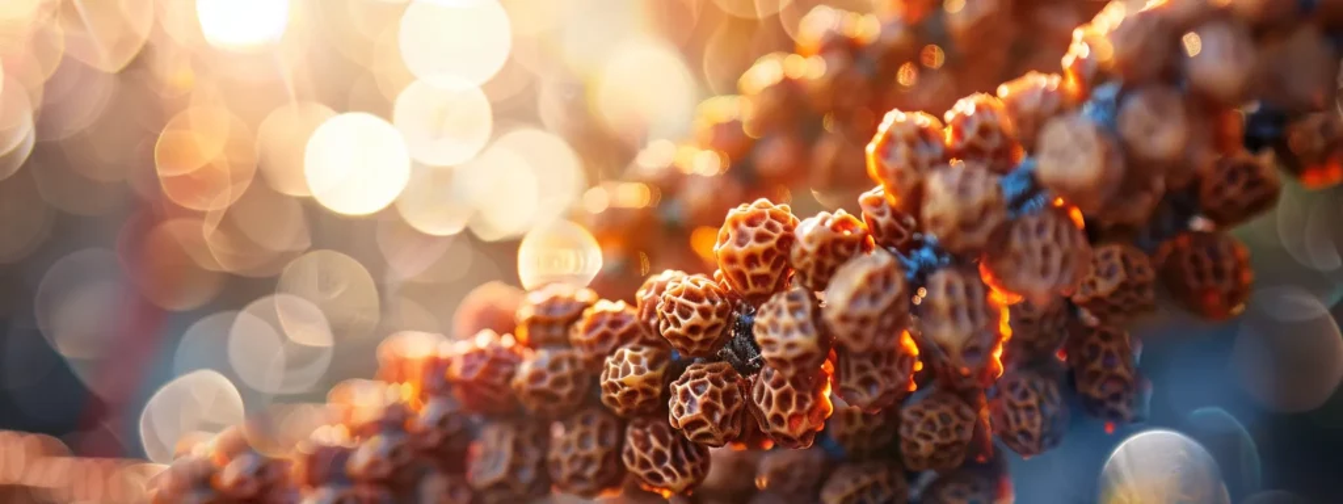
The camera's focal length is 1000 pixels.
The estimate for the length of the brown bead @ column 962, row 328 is 1 cm.
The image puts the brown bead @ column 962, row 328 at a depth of 9 cm.
